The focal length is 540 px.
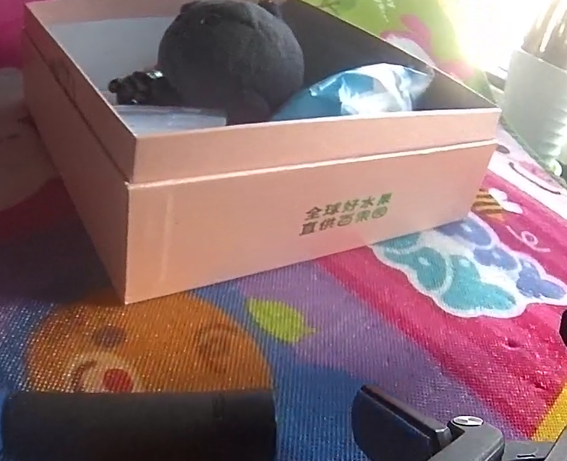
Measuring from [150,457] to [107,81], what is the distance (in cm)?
25.7

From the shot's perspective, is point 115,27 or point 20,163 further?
point 115,27

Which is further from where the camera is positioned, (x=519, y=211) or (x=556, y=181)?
(x=556, y=181)

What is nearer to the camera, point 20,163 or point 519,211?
point 20,163

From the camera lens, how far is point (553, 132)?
1598 millimetres

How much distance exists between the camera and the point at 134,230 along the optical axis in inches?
6.77

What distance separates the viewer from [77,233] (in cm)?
21.9

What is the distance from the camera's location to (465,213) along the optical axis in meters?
0.29

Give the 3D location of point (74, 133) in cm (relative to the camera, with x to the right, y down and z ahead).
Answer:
(-8.5, -4.1, 21.0)

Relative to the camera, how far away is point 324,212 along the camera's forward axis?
220 millimetres

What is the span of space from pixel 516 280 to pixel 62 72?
0.24 m

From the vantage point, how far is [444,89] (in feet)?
0.93

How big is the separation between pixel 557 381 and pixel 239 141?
0.16m

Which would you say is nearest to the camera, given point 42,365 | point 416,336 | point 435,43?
point 42,365

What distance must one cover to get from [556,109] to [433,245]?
5.094 feet

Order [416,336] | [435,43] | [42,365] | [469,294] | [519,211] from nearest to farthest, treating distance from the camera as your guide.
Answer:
1. [42,365]
2. [416,336]
3. [469,294]
4. [519,211]
5. [435,43]

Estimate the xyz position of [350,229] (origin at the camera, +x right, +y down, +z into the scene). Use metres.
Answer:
(0.030, 0.000, 0.238)

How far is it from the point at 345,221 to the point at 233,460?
4.69 inches

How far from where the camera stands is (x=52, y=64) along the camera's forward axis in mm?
230

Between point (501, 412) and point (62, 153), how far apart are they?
0.719 ft

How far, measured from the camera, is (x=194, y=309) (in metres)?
0.20

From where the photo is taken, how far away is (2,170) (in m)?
0.25

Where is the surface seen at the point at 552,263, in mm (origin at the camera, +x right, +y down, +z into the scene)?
(155, 16, 282)
